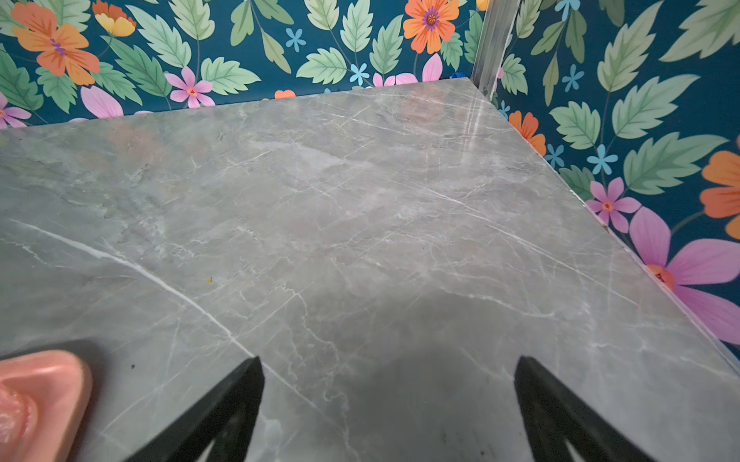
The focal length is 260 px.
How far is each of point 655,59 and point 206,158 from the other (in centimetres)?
47.1

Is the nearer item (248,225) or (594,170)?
(248,225)

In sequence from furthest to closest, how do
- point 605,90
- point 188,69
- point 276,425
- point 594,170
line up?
point 188,69 > point 594,170 > point 605,90 > point 276,425

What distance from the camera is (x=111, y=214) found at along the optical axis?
0.837ft

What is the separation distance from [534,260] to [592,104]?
0.700ft

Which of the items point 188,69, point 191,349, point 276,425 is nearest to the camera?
point 276,425

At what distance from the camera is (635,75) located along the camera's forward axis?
0.841ft

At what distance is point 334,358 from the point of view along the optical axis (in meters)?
0.176

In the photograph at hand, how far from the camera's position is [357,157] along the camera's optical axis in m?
0.307

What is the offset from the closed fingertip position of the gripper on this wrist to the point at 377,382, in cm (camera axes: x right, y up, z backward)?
(-0.3, -4.4, -7.2)

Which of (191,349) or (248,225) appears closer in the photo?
(191,349)

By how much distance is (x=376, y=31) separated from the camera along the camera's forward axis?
397mm

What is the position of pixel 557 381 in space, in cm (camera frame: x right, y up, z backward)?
(5.5, -4.5, -8.1)

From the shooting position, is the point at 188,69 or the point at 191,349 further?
the point at 188,69

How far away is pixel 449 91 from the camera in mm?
404

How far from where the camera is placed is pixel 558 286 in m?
0.206

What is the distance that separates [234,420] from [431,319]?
138 mm

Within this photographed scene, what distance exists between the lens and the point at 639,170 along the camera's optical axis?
0.266m

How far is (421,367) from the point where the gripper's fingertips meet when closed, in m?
0.090

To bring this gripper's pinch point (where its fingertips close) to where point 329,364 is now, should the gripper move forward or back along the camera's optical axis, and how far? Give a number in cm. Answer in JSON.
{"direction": "forward", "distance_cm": 7.9}

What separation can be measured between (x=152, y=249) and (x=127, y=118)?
0.252 m

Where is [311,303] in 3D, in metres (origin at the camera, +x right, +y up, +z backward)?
(-0.053, -0.056, -0.199)

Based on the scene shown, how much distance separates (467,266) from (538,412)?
0.140 m

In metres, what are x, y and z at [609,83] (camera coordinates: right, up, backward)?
(0.247, 0.143, -0.281)

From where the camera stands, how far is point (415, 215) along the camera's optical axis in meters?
0.252

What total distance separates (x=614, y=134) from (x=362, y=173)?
0.915ft

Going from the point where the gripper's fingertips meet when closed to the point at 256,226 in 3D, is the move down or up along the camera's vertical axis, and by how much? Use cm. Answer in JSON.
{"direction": "up", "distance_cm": 4.9}
